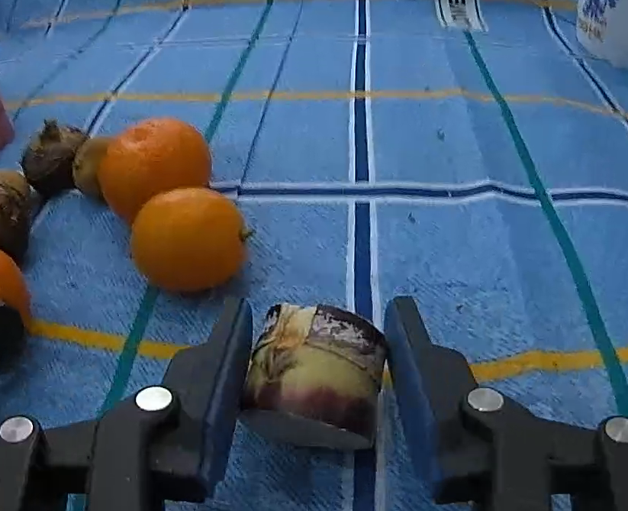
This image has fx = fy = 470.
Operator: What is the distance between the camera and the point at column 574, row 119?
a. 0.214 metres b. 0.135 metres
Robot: a.
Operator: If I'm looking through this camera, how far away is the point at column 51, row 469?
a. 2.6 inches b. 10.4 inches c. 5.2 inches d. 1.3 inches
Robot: a.
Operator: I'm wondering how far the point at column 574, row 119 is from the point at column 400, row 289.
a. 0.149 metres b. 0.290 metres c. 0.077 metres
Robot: a.
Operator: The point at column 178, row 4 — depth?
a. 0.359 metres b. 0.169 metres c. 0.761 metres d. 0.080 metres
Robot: a.
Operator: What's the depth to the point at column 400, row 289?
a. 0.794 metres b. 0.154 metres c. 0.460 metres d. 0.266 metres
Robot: b.
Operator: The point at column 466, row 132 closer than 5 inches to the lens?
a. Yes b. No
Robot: b.
